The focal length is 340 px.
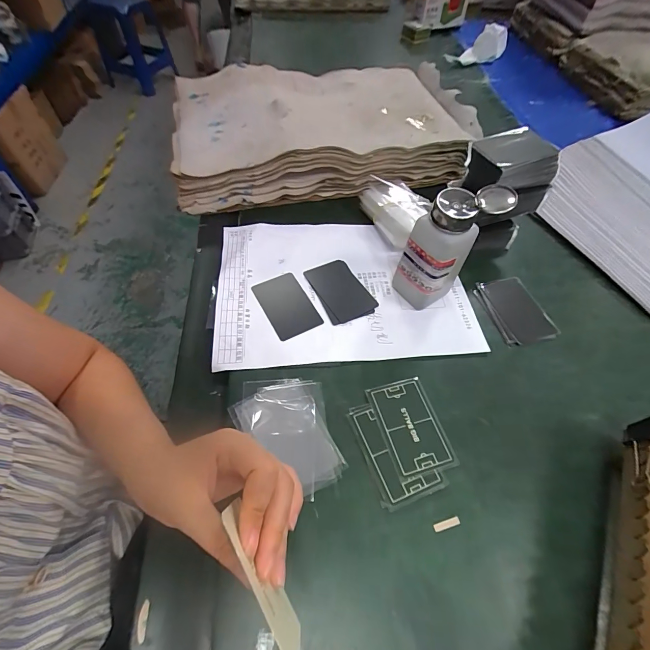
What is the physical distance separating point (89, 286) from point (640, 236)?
167.9 cm

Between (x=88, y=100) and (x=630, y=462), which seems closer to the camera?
(x=630, y=462)

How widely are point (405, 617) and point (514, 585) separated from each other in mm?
87

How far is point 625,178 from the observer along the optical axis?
0.47 metres

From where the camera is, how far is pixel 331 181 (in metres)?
0.49

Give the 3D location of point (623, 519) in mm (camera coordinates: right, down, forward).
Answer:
(231, 151, 262)

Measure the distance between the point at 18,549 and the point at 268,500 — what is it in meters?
0.17

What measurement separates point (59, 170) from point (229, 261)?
189.6 centimetres

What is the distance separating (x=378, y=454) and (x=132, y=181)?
1.95 metres

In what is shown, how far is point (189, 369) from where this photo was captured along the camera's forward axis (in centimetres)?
36.7

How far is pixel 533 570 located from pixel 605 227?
42.3cm

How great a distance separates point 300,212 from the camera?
50.3cm

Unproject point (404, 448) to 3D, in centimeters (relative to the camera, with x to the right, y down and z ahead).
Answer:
(7.2, 11.2, 30.8)

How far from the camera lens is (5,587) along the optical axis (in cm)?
21.3

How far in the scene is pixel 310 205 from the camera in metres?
0.51

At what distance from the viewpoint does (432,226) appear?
326 mm

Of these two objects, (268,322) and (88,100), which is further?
(88,100)

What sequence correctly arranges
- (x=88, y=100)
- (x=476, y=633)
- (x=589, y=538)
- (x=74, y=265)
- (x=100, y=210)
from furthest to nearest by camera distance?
(x=88, y=100), (x=100, y=210), (x=74, y=265), (x=589, y=538), (x=476, y=633)

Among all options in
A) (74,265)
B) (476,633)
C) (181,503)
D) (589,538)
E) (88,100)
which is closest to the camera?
(181,503)

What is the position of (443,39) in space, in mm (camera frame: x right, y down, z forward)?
(351, -844, 1001)

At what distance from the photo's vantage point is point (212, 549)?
7.79 inches

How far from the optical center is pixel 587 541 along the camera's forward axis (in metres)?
0.27

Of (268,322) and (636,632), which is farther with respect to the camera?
(268,322)
